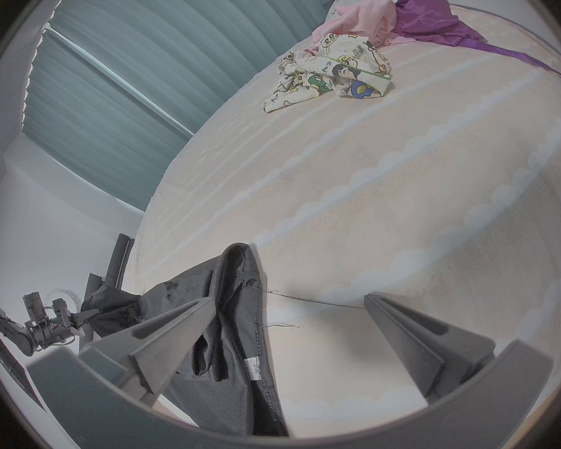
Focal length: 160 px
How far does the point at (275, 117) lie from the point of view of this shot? Maybe 280 millimetres.
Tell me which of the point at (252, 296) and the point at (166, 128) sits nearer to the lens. Should be the point at (252, 296).
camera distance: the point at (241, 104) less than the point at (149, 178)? yes
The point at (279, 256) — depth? That's 148 millimetres.
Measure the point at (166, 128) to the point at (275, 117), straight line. 1639 millimetres
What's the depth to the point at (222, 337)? 132 millimetres from the camera.
